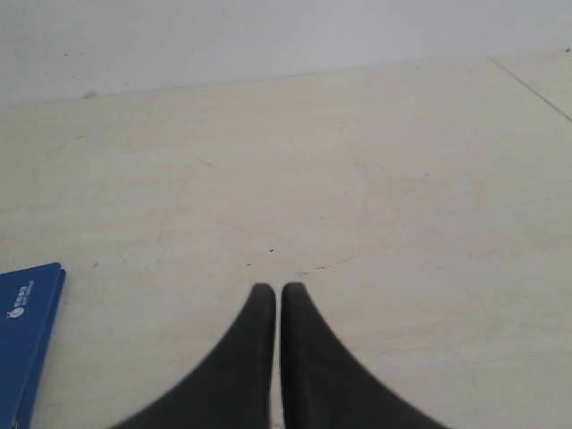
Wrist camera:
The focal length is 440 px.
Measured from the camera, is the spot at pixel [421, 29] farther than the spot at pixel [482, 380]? yes
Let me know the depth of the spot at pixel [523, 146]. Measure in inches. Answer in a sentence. I'd say 17.8 inches.
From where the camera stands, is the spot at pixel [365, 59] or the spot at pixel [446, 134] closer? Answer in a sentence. It looks like the spot at pixel [446, 134] is nearer.
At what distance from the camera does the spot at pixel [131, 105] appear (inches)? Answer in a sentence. The camera is 24.1 inches from the spot at pixel [131, 105].
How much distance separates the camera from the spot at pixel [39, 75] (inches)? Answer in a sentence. The depth is 23.8 inches.
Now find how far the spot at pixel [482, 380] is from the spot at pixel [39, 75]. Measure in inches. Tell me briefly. Close to 24.7 inches.
